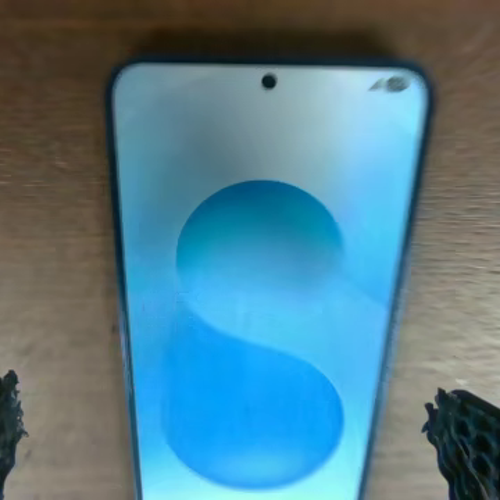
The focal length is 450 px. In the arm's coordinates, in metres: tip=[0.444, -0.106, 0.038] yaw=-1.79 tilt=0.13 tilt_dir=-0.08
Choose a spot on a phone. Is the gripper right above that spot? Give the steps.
Phone: at (265, 152)
Spot straight below the gripper: (233, 330)
Error right in the picture: about 0.007 m
Error up in the picture: about 0.051 m
Picture right, in the arm's axes = (cos(yaw), sin(yaw)) = (cos(-1.79), sin(-1.79)) = (-0.217, -0.976)
Picture up, in the arm's axes = (-sin(yaw), cos(yaw)) = (0.976, -0.217)
Move = error right * picture right + error up * picture up = 0.007 * (-0.217, -0.976) + 0.051 * (0.976, -0.217) = (0.048, -0.018) m
New position = tip + move = (0.444, -0.106) + (0.048, -0.018) = (0.492, -0.124) m
Distance to move = sqrt(0.048^2 + (-0.018)^2) = 0.051 m
Lined up (within 0.02 m)? 0.051 >= 0.02, so no
